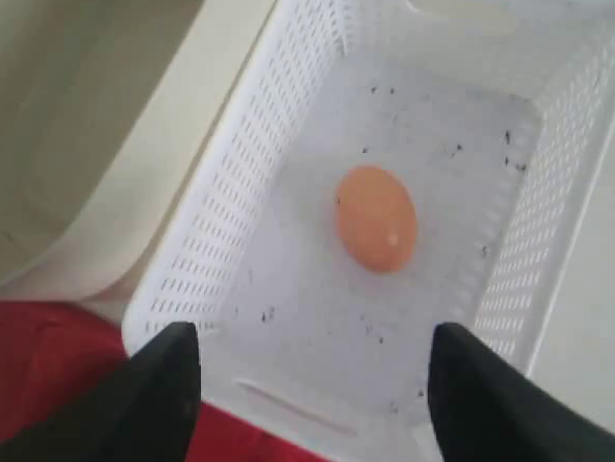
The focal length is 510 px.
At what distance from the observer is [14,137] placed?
318 mm

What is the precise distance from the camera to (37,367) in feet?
0.934

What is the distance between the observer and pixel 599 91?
212 mm

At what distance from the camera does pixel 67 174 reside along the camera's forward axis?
31.0cm

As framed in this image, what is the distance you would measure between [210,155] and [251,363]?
120mm

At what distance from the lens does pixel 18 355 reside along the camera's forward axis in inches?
11.28

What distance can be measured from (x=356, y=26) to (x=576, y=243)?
0.166 m

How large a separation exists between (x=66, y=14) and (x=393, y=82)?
0.211 m

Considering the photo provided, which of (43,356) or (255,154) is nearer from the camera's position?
(255,154)

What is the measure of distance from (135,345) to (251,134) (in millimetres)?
105

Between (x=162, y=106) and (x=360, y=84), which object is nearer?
(x=162, y=106)

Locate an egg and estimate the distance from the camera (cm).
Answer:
(377, 219), 28.1 cm

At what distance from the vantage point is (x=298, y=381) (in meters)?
0.272

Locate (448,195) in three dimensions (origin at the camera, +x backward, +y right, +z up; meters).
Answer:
(-0.281, 0.077, 0.020)

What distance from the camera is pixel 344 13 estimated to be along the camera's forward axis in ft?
0.899

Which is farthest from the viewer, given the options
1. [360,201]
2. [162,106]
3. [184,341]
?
[360,201]

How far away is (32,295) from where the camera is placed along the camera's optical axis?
0.590 ft

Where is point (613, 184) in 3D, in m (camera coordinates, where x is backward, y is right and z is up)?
(-0.276, 0.163, 0.025)
